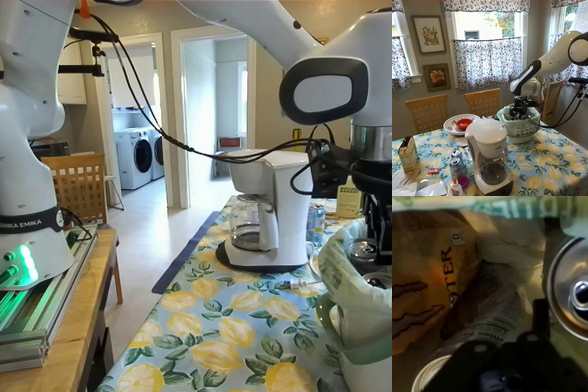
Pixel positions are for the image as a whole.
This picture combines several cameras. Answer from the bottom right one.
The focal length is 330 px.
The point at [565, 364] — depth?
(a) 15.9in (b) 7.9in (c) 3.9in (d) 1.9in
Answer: c
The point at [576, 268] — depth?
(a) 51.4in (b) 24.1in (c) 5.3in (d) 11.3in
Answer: c
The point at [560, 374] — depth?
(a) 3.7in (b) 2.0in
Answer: a
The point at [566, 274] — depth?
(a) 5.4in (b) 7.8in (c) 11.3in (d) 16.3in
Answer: a
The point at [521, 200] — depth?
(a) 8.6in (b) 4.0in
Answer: b
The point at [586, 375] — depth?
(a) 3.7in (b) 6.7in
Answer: a
